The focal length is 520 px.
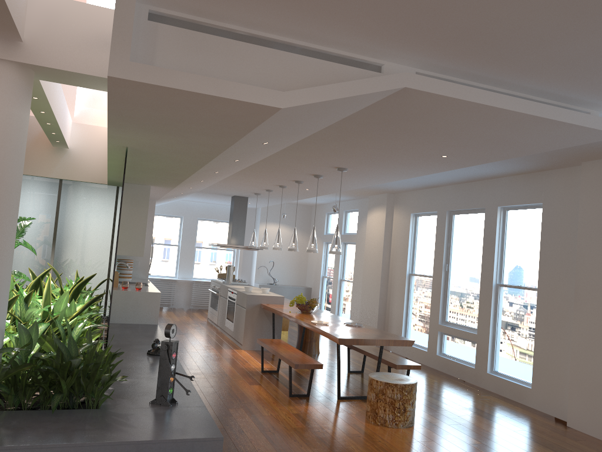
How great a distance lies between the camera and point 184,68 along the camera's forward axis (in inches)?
107

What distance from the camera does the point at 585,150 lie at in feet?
16.1

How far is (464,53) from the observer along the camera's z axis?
293cm

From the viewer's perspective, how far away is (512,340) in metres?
6.37

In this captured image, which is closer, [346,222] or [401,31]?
[401,31]

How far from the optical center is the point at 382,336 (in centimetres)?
558

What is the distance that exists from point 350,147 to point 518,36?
7.44ft

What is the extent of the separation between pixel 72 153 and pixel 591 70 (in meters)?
6.58

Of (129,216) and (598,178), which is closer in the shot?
(598,178)

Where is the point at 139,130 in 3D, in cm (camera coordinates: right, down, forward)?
(-113, -67, 364)

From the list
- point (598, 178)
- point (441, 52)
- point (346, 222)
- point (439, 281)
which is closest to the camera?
point (441, 52)

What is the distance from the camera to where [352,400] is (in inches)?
219

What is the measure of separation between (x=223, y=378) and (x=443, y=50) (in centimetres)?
447

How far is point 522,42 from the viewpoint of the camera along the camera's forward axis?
8.98 feet

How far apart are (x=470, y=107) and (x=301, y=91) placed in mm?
1190

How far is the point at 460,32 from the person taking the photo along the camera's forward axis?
8.78 feet

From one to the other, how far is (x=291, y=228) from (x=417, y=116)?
9.19m

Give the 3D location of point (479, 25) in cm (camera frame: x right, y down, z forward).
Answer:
(89, -99, 259)

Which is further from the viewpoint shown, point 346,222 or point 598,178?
point 346,222

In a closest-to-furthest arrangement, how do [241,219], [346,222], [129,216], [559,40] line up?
[559,40]
[129,216]
[241,219]
[346,222]

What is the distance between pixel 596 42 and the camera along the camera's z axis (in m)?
2.66

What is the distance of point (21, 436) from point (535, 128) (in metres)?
3.78

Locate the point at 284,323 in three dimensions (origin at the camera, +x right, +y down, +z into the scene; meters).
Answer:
(-0.32, 1.88, 10.05)
